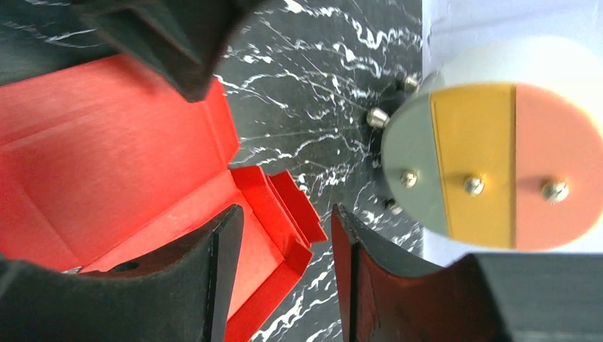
**Question:** How much distance separates the camera from the spot at column 121, row 97? Answer in a sentence.
**Answer:** It's roughly 18.5 centimetres from the lens.

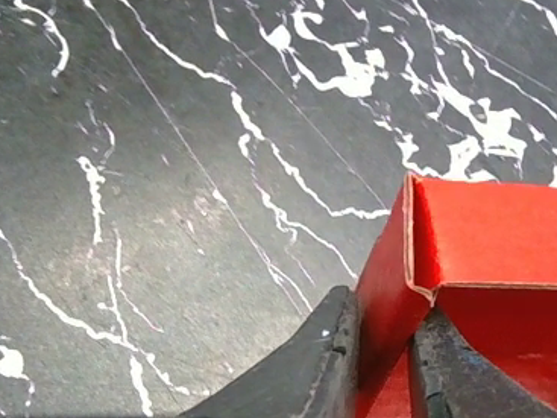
**Question:** How much distance separates the camera from the spot at column 525, row 405? Answer in a sentence.
**Answer:** It's roughly 8.0 centimetres from the lens.

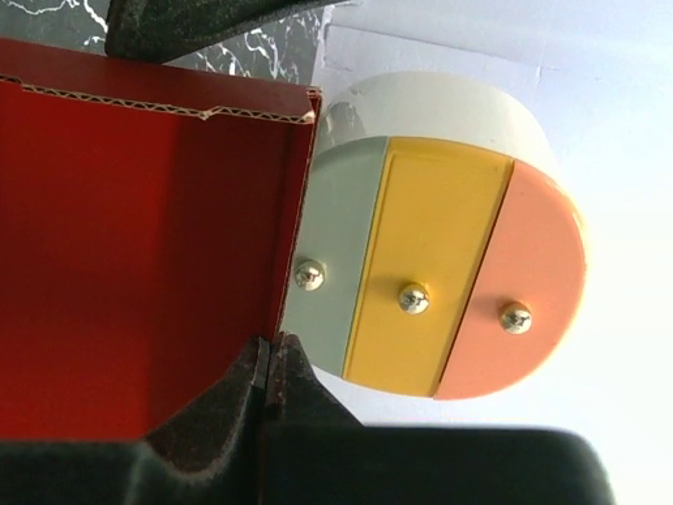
**Question:** How much distance separates the camera from the spot at column 446, row 385? Answer in a sentence.
**Answer:** It's roughly 46.5 centimetres from the lens.

